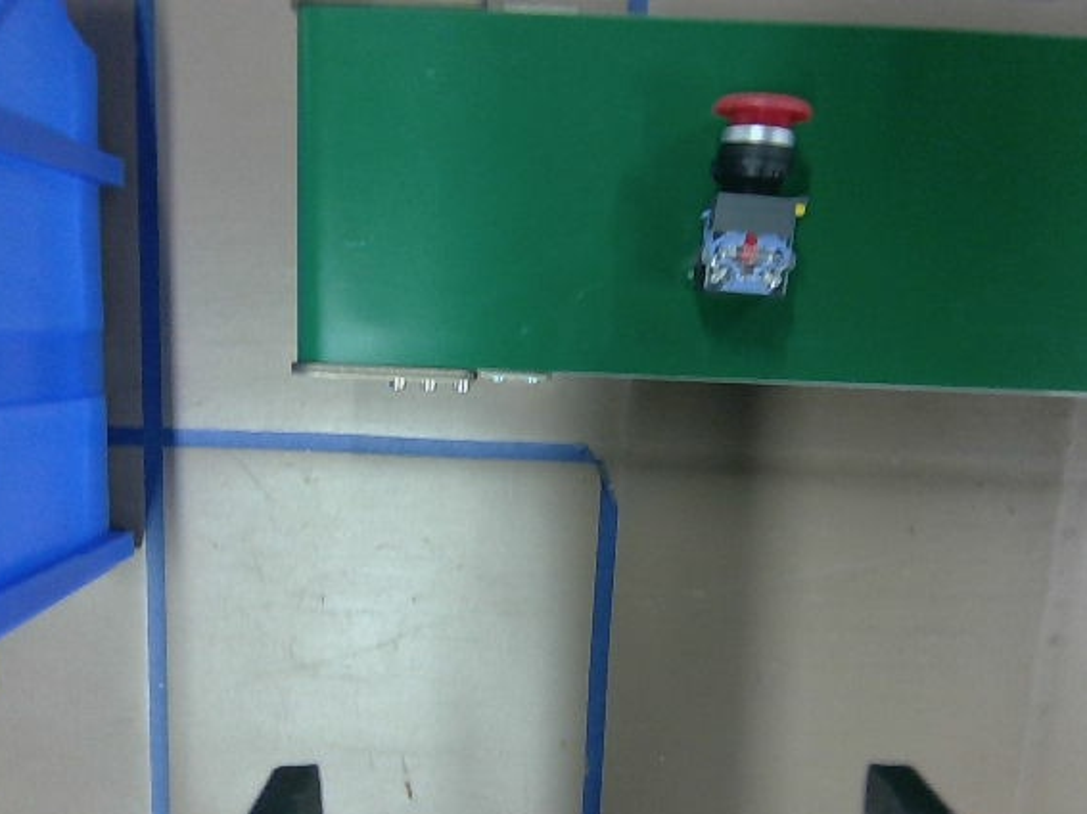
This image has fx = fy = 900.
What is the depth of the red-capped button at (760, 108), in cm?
36.9
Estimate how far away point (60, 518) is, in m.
0.41
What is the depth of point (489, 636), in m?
0.48
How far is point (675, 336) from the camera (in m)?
0.39
